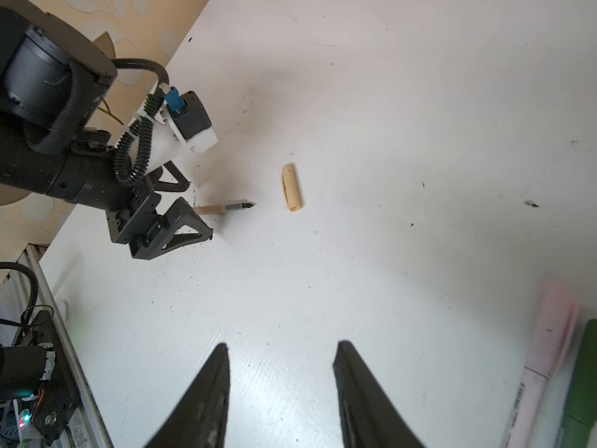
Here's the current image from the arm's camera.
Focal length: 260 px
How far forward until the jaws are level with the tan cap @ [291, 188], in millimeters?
223 millimeters.
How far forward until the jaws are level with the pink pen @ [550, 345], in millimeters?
55 millimeters.
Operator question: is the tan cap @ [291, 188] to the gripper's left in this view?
No.
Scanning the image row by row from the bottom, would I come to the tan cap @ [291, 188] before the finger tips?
No.
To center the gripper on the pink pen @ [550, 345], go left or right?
Right.
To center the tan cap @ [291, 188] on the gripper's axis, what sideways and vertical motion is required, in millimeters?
Right by 14 millimeters and down by 31 millimeters.
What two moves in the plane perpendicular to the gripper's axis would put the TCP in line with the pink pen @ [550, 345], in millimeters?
Right by 184 millimeters and down by 71 millimeters.
